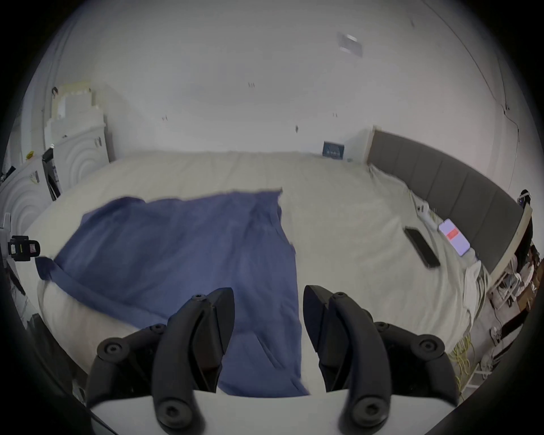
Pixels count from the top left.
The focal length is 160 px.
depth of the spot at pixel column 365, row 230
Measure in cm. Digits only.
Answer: 38.2
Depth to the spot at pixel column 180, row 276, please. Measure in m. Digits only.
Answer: 0.233
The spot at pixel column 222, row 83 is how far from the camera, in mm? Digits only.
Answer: 784
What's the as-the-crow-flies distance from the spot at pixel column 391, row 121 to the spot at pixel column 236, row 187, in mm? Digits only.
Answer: 1407
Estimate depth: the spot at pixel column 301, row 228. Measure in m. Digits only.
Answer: 0.371
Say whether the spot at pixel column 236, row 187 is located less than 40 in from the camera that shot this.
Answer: Yep.
